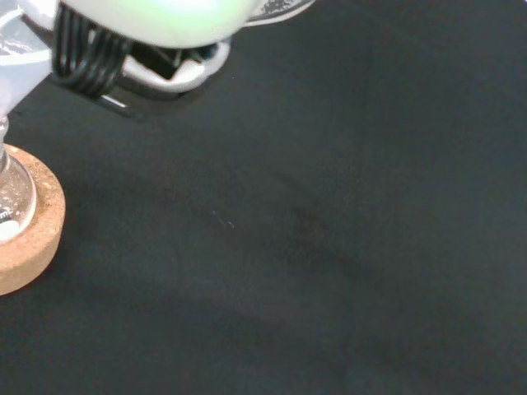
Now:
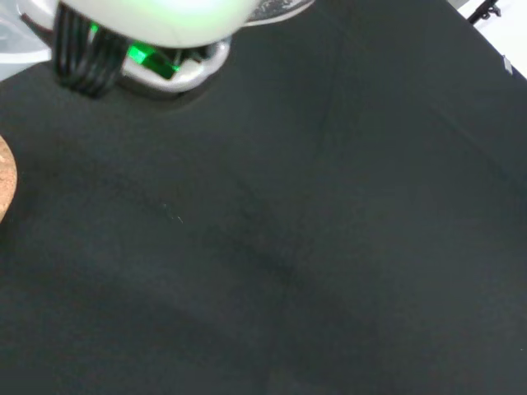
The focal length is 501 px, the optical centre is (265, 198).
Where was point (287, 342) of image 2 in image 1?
[362, 336]
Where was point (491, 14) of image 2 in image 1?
out of view
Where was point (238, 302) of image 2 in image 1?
[303, 300]
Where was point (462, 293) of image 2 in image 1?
out of view
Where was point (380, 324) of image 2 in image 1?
[461, 307]
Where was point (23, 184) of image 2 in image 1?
[73, 209]
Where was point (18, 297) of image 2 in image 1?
[82, 319]
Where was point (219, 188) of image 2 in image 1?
[266, 189]
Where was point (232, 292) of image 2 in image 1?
[295, 291]
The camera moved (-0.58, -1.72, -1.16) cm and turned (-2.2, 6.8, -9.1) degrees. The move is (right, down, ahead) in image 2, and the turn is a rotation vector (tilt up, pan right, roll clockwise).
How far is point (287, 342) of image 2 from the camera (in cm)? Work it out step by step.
Same point in image 1: (362, 336)
Lens distortion: small
With the camera's turn undone = (362, 336) rotated by (2.2, -6.8, 9.1) degrees = (280, 322)
Parallax in y = 322 - 342 = -20 px
Pixels from centre = 322 - 198 = 124 px
Depth = (focal length * move down - pixels from centre * move ahead) / parallax = (501 * (-1.72) - 124 * (-1.16)) / (-20) = (-861.72 - (-143.84)) / (-20) = -717.88 / (-20) = 35.9 cm
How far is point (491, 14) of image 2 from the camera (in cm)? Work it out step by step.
Same point in image 1: out of view, so can't triangulate
Depth by eye ≈ 109.9 cm
